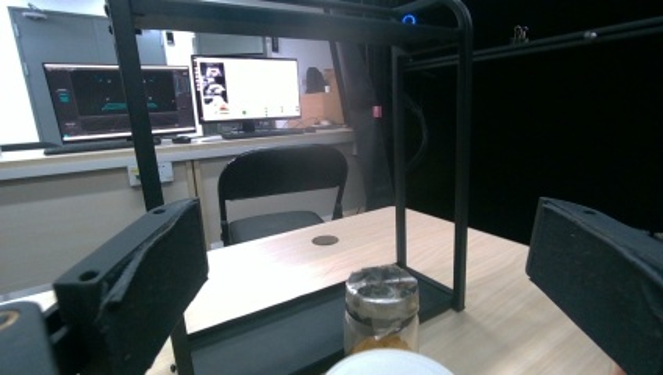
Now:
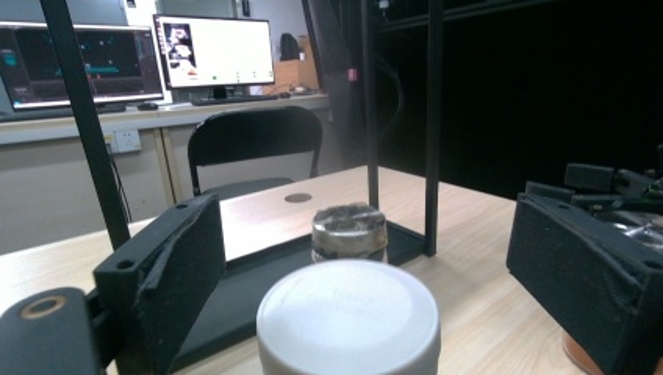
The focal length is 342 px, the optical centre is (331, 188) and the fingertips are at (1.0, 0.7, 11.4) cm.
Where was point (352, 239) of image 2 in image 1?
[386, 306]
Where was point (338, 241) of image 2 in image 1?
[372, 307]
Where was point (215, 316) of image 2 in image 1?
[247, 369]
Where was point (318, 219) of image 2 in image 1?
[352, 281]
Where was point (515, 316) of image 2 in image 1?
out of view
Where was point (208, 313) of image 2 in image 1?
[241, 366]
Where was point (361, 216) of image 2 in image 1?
[394, 281]
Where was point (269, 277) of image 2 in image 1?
[299, 328]
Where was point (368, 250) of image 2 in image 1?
[401, 317]
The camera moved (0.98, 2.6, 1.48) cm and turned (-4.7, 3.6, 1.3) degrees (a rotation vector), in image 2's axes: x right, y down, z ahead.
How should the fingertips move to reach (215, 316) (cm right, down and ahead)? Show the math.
In image 1: (247, 369)
Lens distortion: small
Corrected for the turn = (247, 369) rotated by (4.7, -3.6, -1.3) degrees = (231, 339)
Disparity in y = 339 - 316 = 23 px
Pixels from centre = 339 - 188 = 151 px
Depth = (focal length * move down - pixels from centre * move ahead) / disparity = (342 * 2.6 - 151 * 1.48) / 23 = (889.2 - 223.48) / 23 = 665.72 / 23 = 28.9 cm
Right of the camera: about -10.0 cm
Down from the camera: about 10.9 cm
From the fingertips = (right, down, depth) - fingertips = (-10.0, 10.9, 28.9) - (1.0, 0.7, 11.4) = (-11.0, 10.2, 17.5) cm
Between the fingers? no
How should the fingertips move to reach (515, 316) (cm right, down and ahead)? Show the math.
In image 1: out of view, so can't triangulate
Depth by eye: about 28.2 cm
Right of the camera = (x - centre x) * depth / focal length = (515 - 331) * 28.2 / 342 = 15.2 cm
Down from the camera = (y - centre y) * depth / focal length = (316 - 188) * 28.2 / 342 = 10.6 cm
From the fingertips = (right, down, depth) - fingertips = (15.2, 10.6, 28.2) - (1.0, 0.7, 11.4) = (14.2, 9.9, 16.8) cm
Between the fingers? no
